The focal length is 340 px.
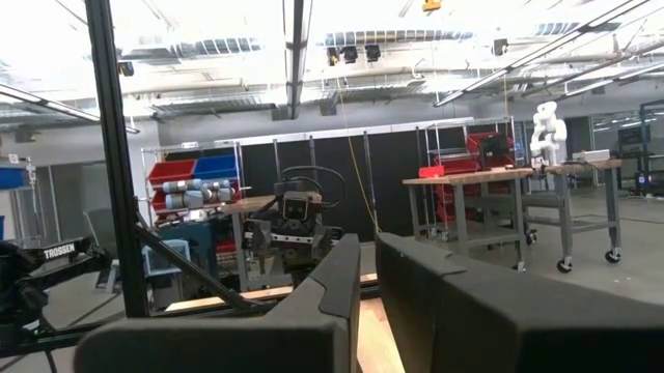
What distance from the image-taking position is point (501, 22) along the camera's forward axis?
160.80 inches

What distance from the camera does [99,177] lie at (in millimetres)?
4401

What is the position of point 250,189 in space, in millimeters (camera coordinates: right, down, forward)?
(-1075, 2, 4398)

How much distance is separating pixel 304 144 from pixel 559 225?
9.940 ft

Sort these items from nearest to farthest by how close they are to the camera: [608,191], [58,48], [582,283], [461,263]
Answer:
[461,263] < [582,283] < [608,191] < [58,48]

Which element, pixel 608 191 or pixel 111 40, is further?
pixel 608 191

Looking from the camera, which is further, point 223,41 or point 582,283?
point 223,41

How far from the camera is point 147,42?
146.12 inches

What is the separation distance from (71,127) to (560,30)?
6.514 metres

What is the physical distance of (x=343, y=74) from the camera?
15.271ft

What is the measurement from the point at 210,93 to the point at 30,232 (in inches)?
105.43

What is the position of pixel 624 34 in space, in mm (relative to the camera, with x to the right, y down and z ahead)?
(3914, -2078, 4501)

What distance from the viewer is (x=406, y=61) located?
15.318 feet

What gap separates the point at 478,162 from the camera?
4.202 m

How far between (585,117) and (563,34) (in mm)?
1539

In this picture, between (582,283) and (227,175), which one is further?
(227,175)

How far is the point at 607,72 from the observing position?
5.021 metres

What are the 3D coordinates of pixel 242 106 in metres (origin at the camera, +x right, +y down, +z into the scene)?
(-1.348, -1.228, 4.998)

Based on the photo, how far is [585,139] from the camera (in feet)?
16.883

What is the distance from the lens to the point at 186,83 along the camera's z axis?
14.647 feet

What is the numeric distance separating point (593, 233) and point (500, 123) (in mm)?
1954

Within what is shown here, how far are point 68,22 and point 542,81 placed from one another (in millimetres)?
6102

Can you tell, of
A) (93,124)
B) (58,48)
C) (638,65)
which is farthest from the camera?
(638,65)
